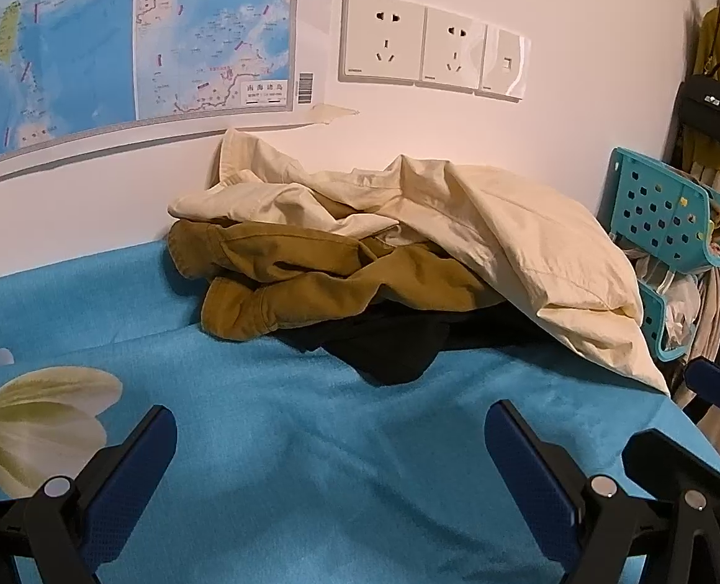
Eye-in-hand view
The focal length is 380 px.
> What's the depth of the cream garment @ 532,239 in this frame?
26.1 centimeters
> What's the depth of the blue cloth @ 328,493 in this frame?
20.2 centimeters
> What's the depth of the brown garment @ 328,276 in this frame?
24.4 centimeters
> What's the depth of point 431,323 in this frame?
27.6 centimeters
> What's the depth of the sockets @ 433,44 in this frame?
38.6 centimeters
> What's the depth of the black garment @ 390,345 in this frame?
27.6 centimeters
